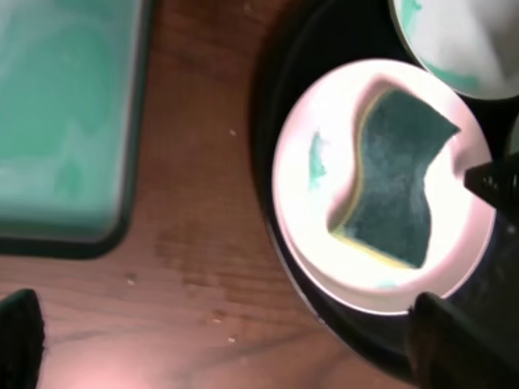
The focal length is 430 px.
How far in the gripper's pointing direction does the sponge @ (402, 135) lie beyond the fingertips in millimeters?
207

So is the sponge @ (402, 135) left of the fingers, or right of them?
right

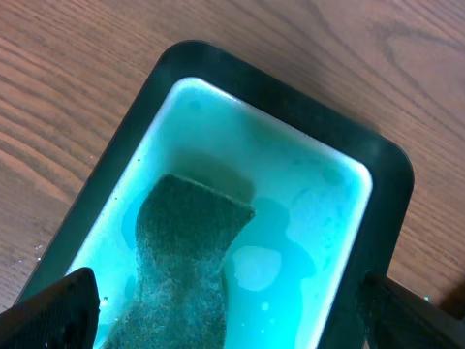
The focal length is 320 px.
How far in the gripper's pointing direction does the sponge @ (192, 219) lie beyond the fingertips in millimeters?
85

So is the sponge @ (192, 219) left of the fingers, or right of them?
left

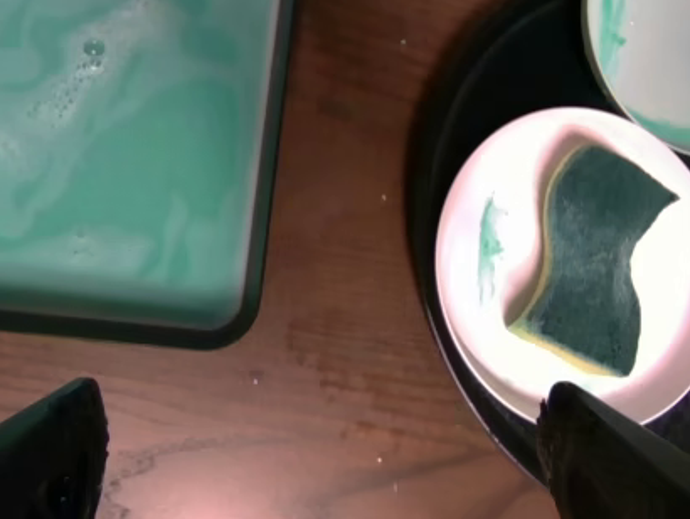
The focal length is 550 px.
How far in the gripper's pointing direction does the dark green sponge @ (606, 199) lie beyond the fingertips in millimeters?
203

So is the dark green sponge @ (606, 199) left of the fingers, or right of them?
right

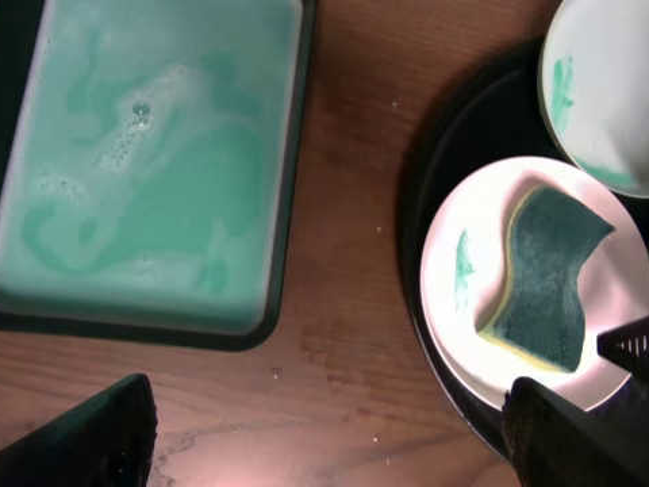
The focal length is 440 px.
How far in the gripper's pointing direction does the sponge @ (557, 230) lie beyond the fingertips in millimeters?
203

So is the sponge @ (557, 230) left of the fingers, or right of them?
right

